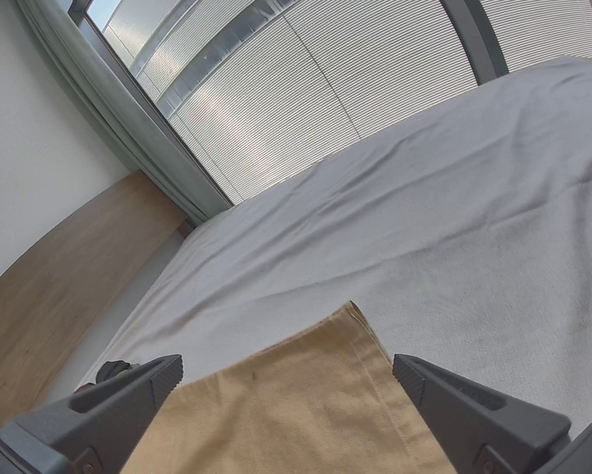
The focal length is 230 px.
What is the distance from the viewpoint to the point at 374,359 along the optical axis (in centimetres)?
18.1

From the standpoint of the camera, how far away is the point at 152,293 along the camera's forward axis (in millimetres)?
770

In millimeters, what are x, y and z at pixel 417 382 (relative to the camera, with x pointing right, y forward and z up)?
(46, 70, -54)

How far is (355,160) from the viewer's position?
0.643 metres

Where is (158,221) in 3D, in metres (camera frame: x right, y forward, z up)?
(-0.720, 1.070, 0.085)

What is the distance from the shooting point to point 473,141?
360 mm

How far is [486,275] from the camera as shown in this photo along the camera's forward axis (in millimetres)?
181

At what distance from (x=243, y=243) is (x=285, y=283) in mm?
289

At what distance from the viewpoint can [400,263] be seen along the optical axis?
10.28 inches

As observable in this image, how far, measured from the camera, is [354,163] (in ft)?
2.079

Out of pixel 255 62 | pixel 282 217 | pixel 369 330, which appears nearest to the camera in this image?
pixel 369 330

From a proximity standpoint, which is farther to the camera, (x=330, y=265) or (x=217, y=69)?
(x=217, y=69)

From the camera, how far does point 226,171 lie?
1133mm

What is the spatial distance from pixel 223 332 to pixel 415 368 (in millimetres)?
339

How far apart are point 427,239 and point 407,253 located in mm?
32

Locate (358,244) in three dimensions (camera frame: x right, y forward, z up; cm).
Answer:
(9.4, 33.6, -1.1)

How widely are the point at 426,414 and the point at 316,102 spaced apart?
1039 mm

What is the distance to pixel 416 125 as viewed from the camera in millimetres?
606

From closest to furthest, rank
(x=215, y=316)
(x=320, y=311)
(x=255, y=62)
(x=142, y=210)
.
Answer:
(x=320, y=311) < (x=215, y=316) < (x=255, y=62) < (x=142, y=210)

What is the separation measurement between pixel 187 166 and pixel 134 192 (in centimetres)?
31.9

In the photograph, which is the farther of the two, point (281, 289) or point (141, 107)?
point (141, 107)

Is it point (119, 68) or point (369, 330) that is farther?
point (119, 68)

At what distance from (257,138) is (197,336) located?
2.975ft
